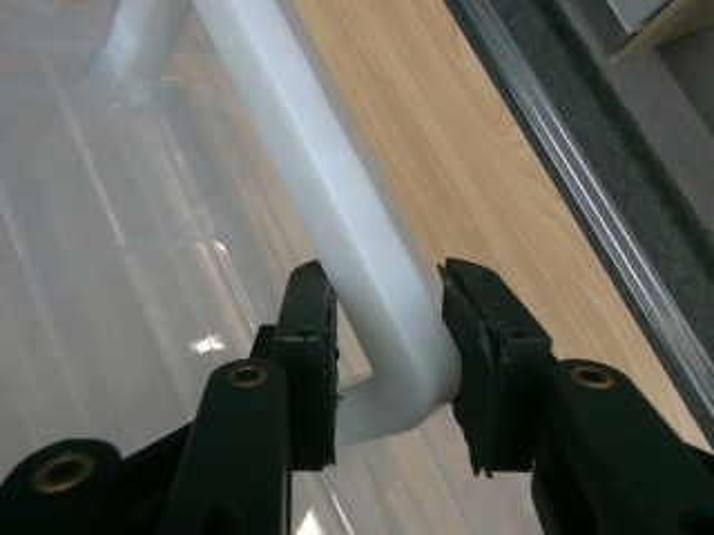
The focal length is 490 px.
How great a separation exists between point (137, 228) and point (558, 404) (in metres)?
0.307

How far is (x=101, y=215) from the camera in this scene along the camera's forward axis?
0.316 m

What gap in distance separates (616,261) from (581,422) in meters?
1.219

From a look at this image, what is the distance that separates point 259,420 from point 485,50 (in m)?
1.346

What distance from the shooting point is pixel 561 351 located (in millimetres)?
383

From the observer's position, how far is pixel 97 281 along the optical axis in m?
0.299

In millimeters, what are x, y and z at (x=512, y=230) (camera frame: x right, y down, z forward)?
(128, -30, 402)

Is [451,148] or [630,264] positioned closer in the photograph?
[451,148]

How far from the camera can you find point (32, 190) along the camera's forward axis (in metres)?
0.311

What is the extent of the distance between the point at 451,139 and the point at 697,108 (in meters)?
1.280

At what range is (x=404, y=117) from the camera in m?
0.406

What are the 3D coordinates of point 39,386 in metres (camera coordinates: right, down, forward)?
(-0.180, 0.068, 0.269)

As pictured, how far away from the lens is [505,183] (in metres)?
0.413

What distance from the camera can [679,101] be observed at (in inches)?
51.76

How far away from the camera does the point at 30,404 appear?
0.264m

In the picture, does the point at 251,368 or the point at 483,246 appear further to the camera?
the point at 483,246

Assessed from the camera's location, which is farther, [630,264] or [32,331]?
[630,264]

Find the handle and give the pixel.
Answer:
(322, 190)
